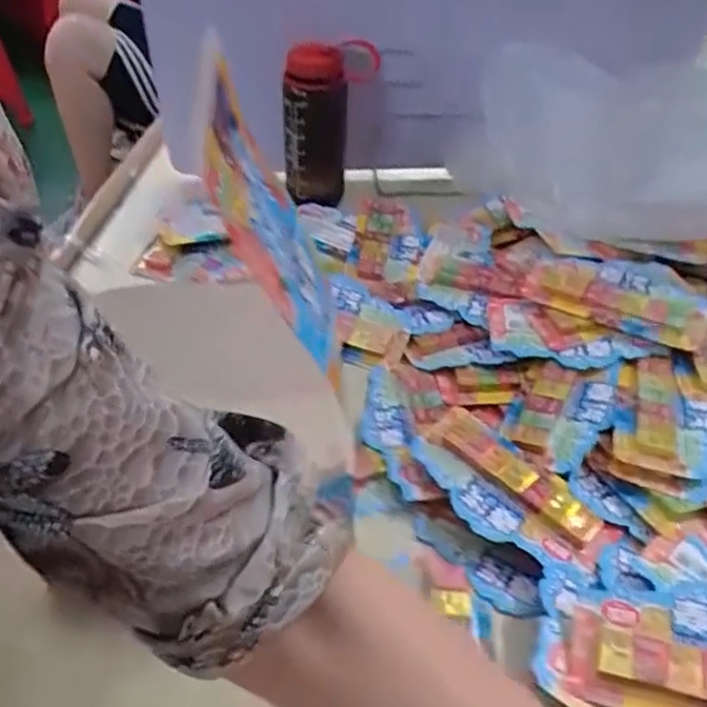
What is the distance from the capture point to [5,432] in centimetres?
19.8

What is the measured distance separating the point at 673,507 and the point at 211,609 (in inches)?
13.00

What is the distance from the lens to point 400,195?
2.673 ft

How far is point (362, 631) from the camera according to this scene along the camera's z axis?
279 mm

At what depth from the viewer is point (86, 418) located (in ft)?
0.679

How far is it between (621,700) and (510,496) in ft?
0.464

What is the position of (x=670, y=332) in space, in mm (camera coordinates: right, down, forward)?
(254, -16, 544)

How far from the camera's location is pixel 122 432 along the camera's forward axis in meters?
0.214

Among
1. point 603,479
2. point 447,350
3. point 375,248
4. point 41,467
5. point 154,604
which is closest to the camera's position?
point 41,467

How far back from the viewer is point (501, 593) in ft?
1.465

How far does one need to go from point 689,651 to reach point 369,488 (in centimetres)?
22.8

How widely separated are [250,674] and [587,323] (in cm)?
39.8

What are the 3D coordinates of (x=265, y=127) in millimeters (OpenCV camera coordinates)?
(-97, -250, 752)

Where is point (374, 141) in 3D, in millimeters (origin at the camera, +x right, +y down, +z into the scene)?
(26, -268, 858)

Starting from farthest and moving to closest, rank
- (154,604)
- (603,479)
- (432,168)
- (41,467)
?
(432,168) > (603,479) > (154,604) > (41,467)

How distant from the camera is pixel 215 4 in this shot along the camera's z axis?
0.683 meters

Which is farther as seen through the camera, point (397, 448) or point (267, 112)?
point (267, 112)

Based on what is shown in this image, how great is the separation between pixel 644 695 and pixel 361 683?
0.176 m

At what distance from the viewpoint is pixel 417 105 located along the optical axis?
2.474 ft

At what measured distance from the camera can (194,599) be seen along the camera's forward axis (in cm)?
24.5

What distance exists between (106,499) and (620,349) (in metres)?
0.446

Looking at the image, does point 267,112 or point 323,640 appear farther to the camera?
point 267,112
